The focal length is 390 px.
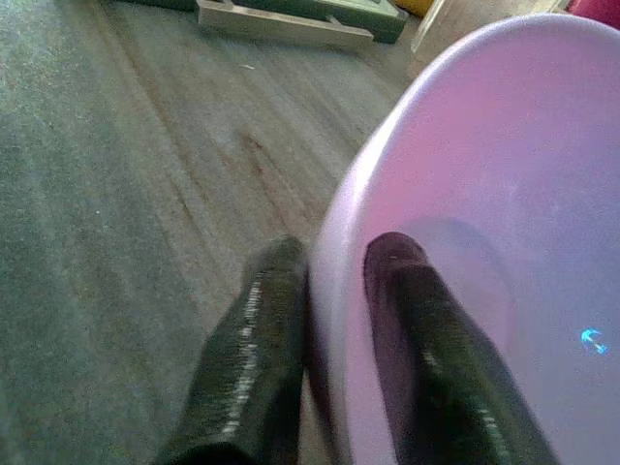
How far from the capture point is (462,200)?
0.448ft

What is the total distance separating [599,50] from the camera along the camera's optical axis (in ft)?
0.343

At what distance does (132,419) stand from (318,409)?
55 millimetres

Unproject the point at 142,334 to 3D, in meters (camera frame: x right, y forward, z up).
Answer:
(-0.047, 0.111, -0.031)

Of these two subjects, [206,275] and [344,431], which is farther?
[206,275]

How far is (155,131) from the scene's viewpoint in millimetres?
168

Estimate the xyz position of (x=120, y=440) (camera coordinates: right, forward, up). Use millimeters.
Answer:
(-45, 94, -52)

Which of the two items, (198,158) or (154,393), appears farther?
(198,158)

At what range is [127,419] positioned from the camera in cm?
9.7

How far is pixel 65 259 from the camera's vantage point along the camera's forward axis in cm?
11.8

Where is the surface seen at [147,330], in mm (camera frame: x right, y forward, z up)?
(-46, 112, -30)

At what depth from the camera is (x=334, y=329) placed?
68 mm

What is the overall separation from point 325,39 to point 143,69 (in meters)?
0.138

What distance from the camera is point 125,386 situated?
0.101 meters

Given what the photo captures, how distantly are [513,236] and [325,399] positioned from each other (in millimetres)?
109

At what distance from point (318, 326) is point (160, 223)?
0.290 ft

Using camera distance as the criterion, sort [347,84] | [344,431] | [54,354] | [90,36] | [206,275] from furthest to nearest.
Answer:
[347,84], [90,36], [206,275], [54,354], [344,431]

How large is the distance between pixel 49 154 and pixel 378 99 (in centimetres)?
19.3

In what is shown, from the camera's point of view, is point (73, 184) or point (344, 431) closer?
point (344, 431)

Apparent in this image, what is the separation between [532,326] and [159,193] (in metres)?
0.149

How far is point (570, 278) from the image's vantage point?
0.147 meters

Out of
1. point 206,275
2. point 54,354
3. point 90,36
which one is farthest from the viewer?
point 90,36

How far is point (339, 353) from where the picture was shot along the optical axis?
0.067 metres
